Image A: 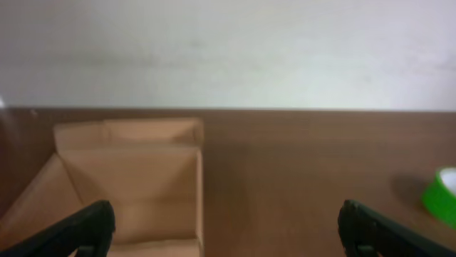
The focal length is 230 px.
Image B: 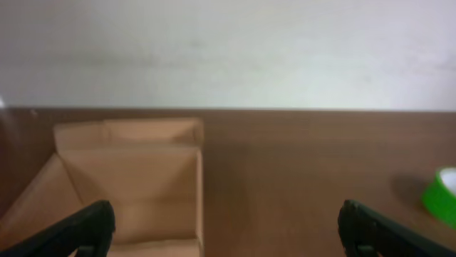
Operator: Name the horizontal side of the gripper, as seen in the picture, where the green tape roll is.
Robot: Right.
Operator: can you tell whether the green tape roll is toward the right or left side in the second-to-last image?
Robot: Right.
